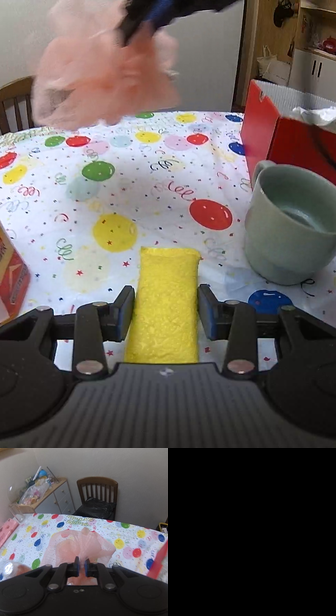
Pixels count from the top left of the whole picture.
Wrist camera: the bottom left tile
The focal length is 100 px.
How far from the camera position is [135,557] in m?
0.302

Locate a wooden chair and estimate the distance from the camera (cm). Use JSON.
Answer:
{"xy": [97, 497], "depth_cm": 103.8}

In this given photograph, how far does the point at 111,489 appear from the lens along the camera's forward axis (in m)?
0.879

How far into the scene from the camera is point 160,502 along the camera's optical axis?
2.606ft

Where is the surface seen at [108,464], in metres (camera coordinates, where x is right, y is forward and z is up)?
(0.241, 0.743, 0.652)

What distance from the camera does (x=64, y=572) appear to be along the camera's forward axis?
0.080m

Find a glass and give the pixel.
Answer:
[17,512]

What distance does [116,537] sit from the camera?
374 millimetres

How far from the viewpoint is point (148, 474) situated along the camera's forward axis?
65.0 cm

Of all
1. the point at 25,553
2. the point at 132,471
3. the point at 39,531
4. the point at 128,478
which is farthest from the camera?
the point at 128,478

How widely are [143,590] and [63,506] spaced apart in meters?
1.055

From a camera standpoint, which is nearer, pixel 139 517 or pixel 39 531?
pixel 39 531

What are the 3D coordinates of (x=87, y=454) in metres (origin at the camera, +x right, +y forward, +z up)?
(0.036, 0.712, 0.764)

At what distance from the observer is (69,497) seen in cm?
110.7

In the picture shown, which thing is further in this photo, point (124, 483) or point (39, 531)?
point (124, 483)

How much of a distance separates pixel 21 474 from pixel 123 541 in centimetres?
110.8

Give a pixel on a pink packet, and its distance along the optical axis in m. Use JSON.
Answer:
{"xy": [0, 537], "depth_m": 0.515}

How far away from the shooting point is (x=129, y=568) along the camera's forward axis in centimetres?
28.1

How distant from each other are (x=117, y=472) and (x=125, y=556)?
2.749 ft

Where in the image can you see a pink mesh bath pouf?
(79,546)

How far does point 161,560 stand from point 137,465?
89.1 centimetres
